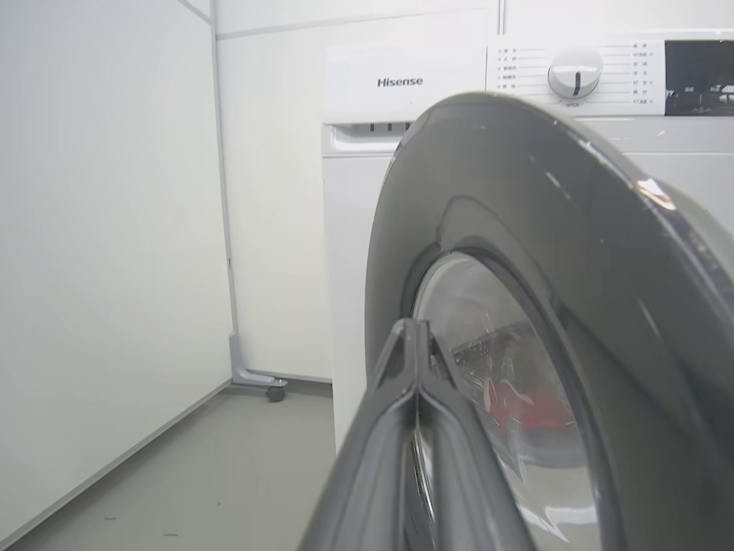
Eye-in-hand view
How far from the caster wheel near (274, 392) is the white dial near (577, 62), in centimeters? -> ~111.5 centimeters
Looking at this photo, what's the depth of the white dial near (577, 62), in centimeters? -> ~36.1 centimeters
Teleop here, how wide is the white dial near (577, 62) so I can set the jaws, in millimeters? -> ~50 millimeters
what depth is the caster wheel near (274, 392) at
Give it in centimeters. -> ~111.8 centimeters
